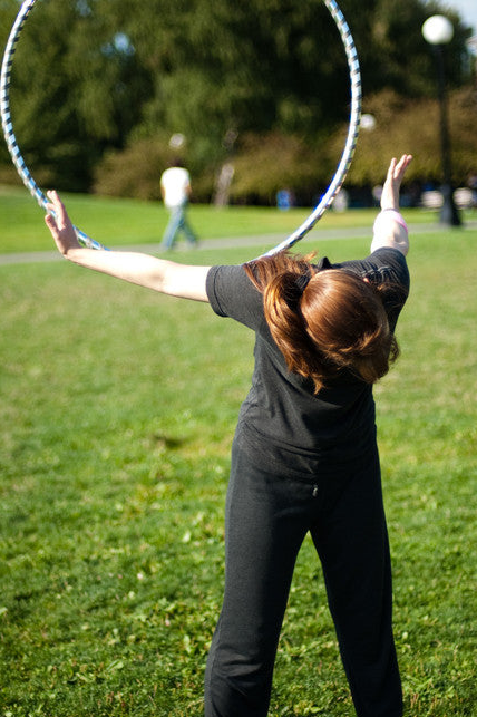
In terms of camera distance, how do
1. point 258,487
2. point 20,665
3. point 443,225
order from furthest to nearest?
1. point 443,225
2. point 20,665
3. point 258,487

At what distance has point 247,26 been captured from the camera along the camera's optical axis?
1752 inches

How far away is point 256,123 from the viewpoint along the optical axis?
47.7 metres

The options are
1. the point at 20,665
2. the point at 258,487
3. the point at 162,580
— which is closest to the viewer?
the point at 258,487

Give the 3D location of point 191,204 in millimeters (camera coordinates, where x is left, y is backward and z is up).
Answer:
(2868, -52884, 9305)

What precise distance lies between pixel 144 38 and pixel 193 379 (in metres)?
42.1

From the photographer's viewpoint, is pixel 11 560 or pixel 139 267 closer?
pixel 139 267

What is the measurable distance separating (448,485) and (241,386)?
307 cm

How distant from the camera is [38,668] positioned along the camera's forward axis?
153 inches

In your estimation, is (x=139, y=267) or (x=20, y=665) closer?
(x=139, y=267)

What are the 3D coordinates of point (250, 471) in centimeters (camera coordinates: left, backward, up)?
(-4, -279, -36)

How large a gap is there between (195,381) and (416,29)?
48.8m

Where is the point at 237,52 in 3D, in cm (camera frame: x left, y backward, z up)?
(3, -4459, 1563)

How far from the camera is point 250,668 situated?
286 centimetres

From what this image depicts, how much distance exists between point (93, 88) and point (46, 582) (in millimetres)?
50203

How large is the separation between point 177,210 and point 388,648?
51.9 ft

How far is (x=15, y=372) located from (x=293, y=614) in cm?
587

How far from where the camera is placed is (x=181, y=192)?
1745 centimetres

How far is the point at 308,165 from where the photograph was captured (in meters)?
47.5

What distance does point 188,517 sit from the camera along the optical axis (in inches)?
214

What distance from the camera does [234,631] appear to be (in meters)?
2.87

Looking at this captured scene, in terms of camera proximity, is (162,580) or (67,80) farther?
(67,80)

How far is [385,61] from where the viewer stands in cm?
4996
